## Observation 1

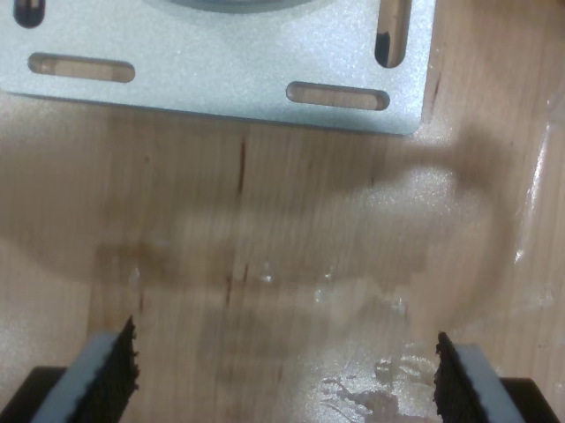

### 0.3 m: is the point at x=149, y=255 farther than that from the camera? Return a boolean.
False

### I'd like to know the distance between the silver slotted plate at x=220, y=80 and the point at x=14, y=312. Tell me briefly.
Around 0.099 m.

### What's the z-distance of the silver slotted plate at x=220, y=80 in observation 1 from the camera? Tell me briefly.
Maybe 0.163 m.

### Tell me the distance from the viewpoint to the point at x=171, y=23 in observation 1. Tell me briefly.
0.160 m or so.

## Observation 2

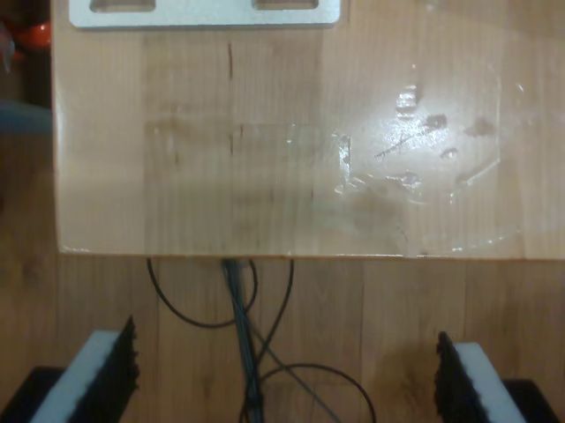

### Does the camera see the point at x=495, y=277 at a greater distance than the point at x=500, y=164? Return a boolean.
True

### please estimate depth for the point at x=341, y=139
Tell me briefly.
Approximately 0.268 m.

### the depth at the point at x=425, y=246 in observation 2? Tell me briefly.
Depth: 0.273 m.

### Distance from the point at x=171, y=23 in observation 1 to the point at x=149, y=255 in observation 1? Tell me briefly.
Somewhere around 0.071 m.

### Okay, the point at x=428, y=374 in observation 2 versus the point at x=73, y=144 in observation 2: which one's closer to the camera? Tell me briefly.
The point at x=73, y=144 in observation 2 is closest.

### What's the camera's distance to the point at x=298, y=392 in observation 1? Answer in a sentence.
The camera is 0.180 m from the point at x=298, y=392 in observation 1.

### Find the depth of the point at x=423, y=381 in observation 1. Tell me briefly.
Maybe 0.181 m.

